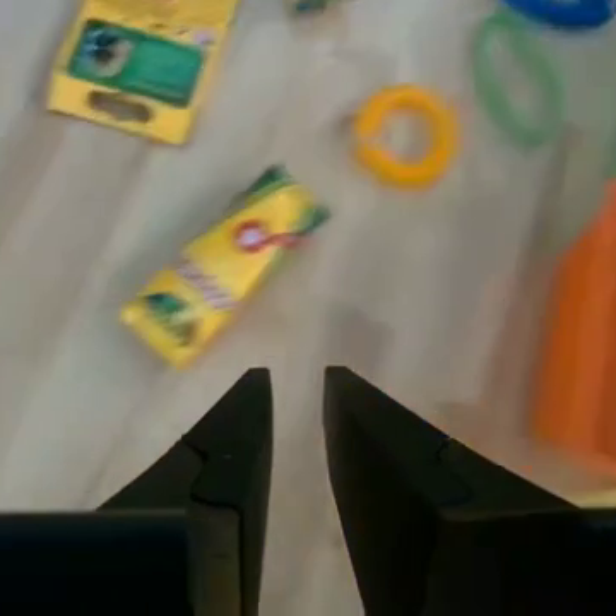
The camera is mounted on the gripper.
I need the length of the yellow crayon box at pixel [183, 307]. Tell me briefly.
It's about 9.4 centimeters long.

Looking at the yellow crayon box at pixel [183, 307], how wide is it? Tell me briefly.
I'd estimate 3.3 centimeters.

